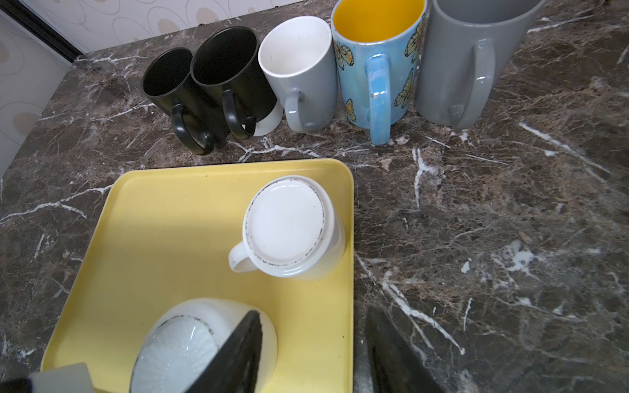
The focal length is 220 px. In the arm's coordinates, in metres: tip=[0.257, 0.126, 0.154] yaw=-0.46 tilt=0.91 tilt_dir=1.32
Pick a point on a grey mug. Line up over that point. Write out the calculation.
Grey mug: at (476, 61)
Spot straight below the gripper: (348, 307)
Gap right in the picture ≈ 0.123 m
Gap up in the picture ≈ 0.167 m
Picture right, in the arm's axes = (cos(yaw), sin(yaw)) = (cos(-0.46), sin(-0.46)) = (0.896, -0.444)
Picture up, in the arm's axes = (-sin(yaw), cos(yaw)) = (0.444, 0.896)
Move = gap right × picture right + gap up × picture up = 0.123 × (0.896, -0.444) + 0.167 × (0.444, 0.896) = (0.184, 0.095) m
New position = tip + move = (0.257, 0.126) + (0.184, 0.095) = (0.441, 0.221) m
Distance to move = √(0.184² + 0.095²) = 0.207 m
Already lined up (within 0.02 m)? 0.207 ≥ 0.02, so no
